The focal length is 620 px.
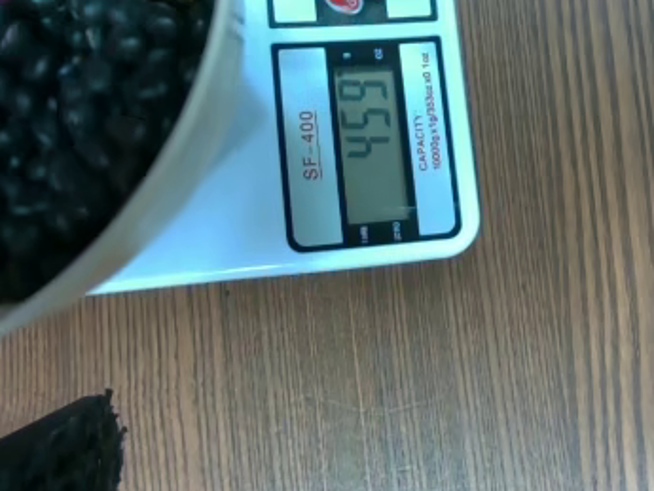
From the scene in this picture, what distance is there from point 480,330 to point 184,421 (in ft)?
0.35

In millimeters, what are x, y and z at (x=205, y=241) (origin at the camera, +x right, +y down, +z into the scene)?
(-37, -1, 202)

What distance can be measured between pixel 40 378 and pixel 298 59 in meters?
0.14

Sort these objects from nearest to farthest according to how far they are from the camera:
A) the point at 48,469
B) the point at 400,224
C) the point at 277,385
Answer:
the point at 48,469
the point at 400,224
the point at 277,385

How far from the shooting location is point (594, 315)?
0.21 metres

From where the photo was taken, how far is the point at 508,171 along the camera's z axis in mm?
213

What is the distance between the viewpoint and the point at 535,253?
8.32 inches

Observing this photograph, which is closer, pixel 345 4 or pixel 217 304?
pixel 345 4

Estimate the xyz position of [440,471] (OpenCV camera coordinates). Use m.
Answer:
(0.040, 0.078, 0.212)

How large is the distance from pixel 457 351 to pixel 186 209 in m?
0.10

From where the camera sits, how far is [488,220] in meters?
0.21

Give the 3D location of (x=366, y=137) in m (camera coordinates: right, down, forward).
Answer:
(0.014, -0.035, 0.201)

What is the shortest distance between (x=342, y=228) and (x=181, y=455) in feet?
0.32

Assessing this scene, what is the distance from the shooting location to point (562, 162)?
0.21 metres

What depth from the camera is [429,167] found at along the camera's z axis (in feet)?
0.66

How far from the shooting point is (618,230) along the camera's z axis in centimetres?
20.8

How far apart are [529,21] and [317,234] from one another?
111 millimetres

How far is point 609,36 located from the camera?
0.692ft

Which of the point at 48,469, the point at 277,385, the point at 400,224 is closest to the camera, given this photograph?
the point at 48,469

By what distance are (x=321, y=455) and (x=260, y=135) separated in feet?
0.36

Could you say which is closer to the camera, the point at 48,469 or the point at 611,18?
the point at 48,469

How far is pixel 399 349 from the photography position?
0.707 feet
